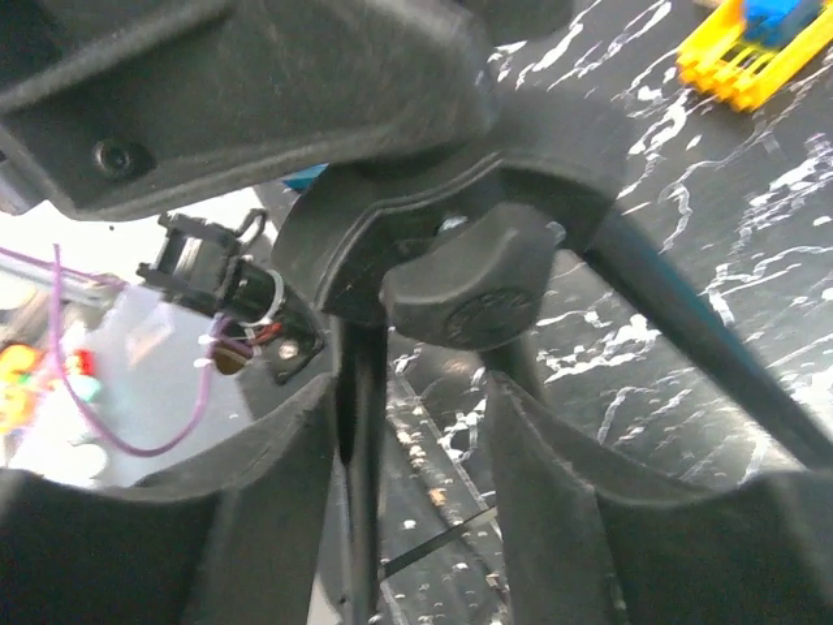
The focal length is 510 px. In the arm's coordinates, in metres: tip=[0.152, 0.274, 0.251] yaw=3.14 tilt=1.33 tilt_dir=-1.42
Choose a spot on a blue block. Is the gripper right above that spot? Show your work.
Blue block: pixel (776, 33)
Spot straight below the gripper: (412, 385)
Error right in the picture ≈ 0.164 m
Error up in the picture ≈ 0.279 m
Picture right, in the arm's axes = (cos(yaw), sin(yaw)) = (cos(3.14), sin(3.14)) = (-1.000, 0.002)
Picture up, in the arm's axes = (-sin(yaw), cos(yaw)) = (-0.002, -1.000)
Move = error right × picture right + error up × picture up = 0.164 × (-1.000, 0.002) + 0.279 × (-0.002, -1.000) = (-0.165, -0.279) m
New position = tip + move = (0.152, 0.274) + (-0.165, -0.279) = (-0.013, -0.005) m
Distance to move = √((-0.165)² + (-0.279)²) = 0.324 m
Lined up (within 0.02 m)? 0.324 ≥ 0.02, so no
